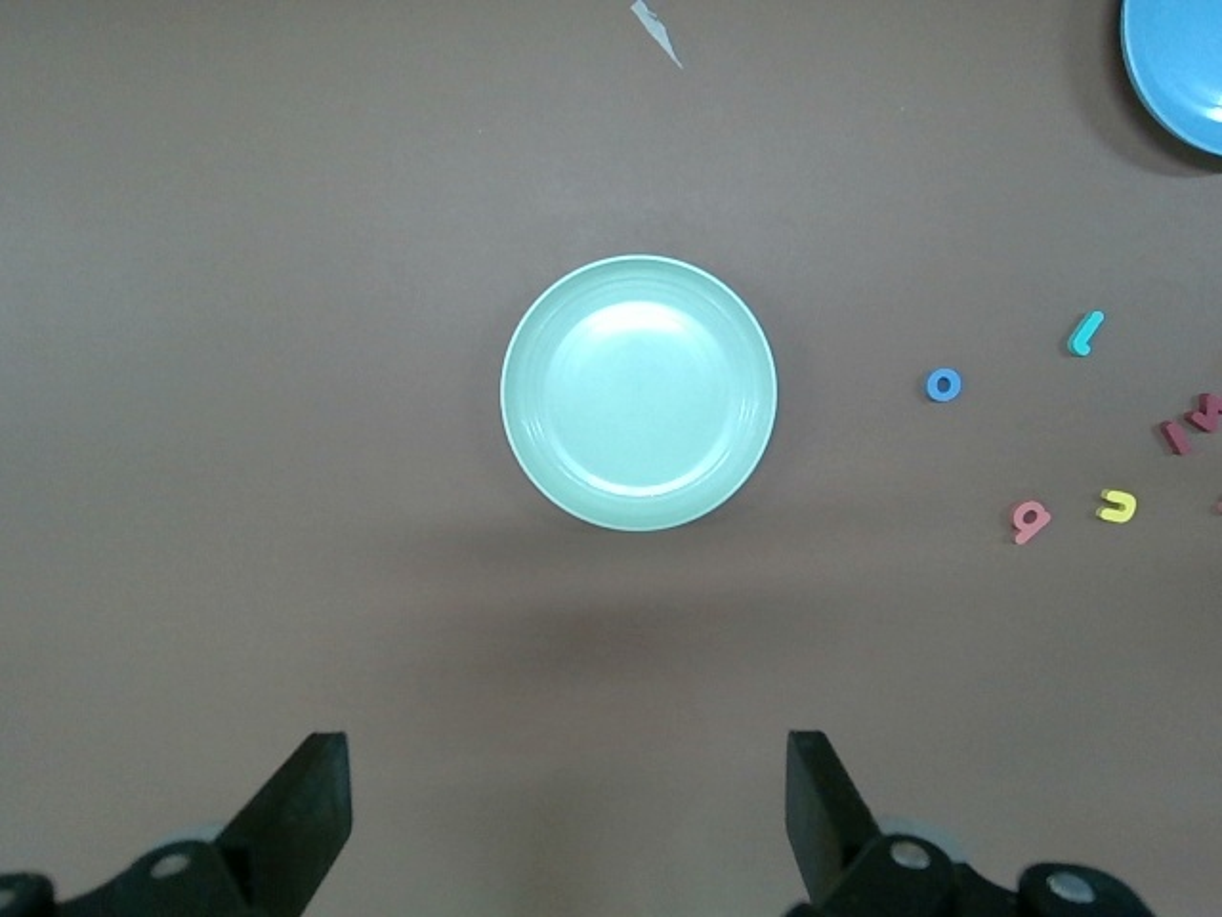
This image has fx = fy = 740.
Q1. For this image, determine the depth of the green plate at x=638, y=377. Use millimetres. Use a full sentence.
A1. Looking through the camera, the green plate at x=638, y=377 is about 550 mm away.

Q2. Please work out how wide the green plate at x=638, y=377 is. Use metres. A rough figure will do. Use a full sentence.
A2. The green plate at x=638, y=377 is roughly 0.20 m across.

